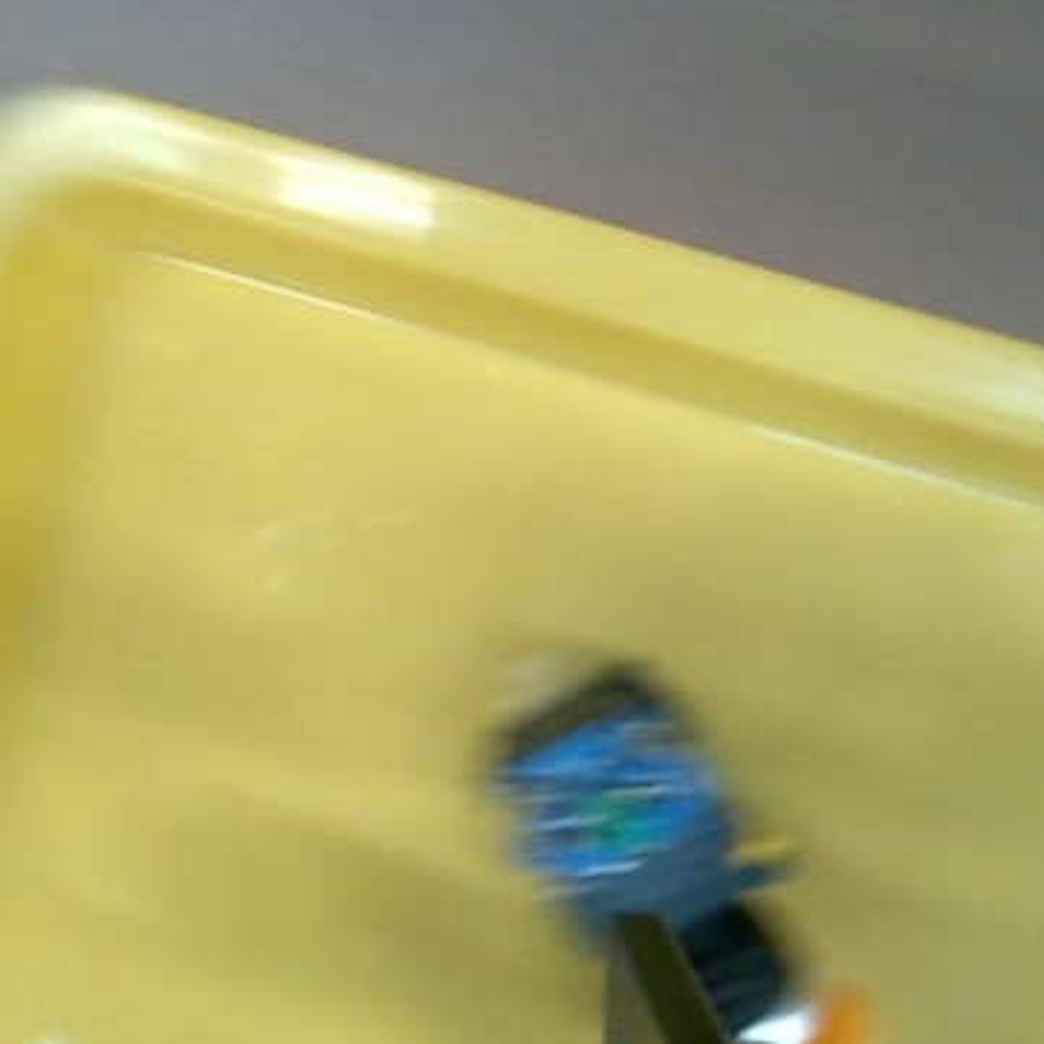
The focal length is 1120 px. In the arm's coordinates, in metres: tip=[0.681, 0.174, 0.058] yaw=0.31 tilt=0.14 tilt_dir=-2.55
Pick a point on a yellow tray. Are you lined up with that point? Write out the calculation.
Yellow tray: pixel (169, 559)
Spot straight below the gripper: (363, 778)
Gap right in the picture ≈ -0.038 m
Gap up in the picture ≈ 0.045 m
Picture right, in the arm's axes = (cos(yaw), sin(yaw)) = (cos(0.31), sin(0.31)) = (0.952, 0.305)
Picture up, in the arm's axes = (-sin(yaw), cos(yaw)) = (-0.305, 0.952)
Move = gap right × picture right + gap up × picture up = -0.038 × (0.952, 0.305) + 0.045 × (-0.305, 0.952) = (-0.050, 0.031) m
New position = tip + move = (0.681, 0.174) + (-0.050, 0.031) = (0.631, 0.205) m
Distance to move = √((-0.050)² + 0.031²) = 0.059 m
Lined up (within 0.02 m)? 0.059 ≥ 0.02, so no
